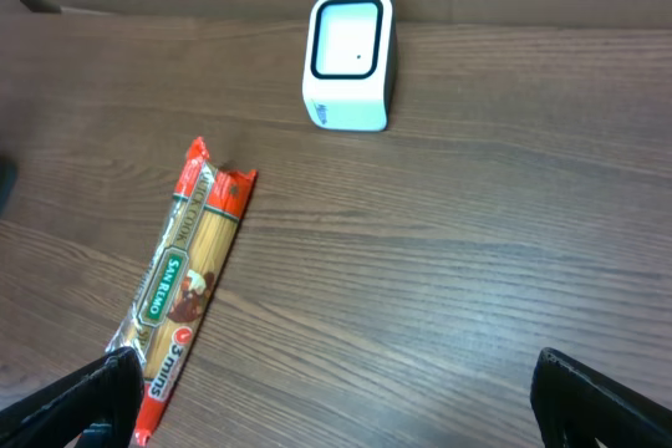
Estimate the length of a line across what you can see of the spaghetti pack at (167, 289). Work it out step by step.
Actual span ~ 6.7 cm
Endpoints: (143, 280), (205, 305)
Span in the image = sqrt((205 - 143)**2 + (305 - 280)**2) = 67 px
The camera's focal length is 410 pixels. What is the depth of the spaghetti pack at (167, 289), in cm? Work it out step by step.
Depth = focal length * actual span / span in the image = 410 * 6.7 / 67 = 41.0 cm
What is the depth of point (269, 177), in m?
0.48
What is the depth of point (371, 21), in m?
0.41
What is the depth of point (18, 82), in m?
0.69
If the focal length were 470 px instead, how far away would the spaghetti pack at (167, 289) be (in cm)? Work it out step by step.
Depth = focal length * actual span / span in the image = 470 * 6.7 / 67 = 47.0 cm
